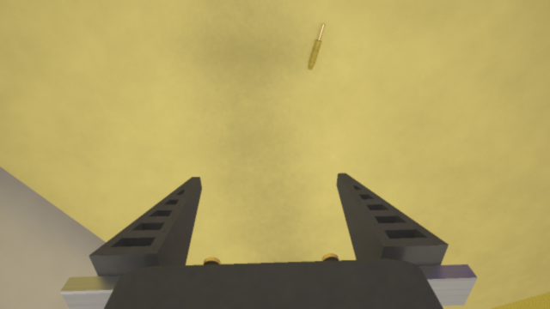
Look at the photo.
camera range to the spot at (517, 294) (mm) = 629
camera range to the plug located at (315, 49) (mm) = 330
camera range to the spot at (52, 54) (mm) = 334
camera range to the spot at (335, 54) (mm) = 341
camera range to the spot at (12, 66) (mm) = 340
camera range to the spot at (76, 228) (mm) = 524
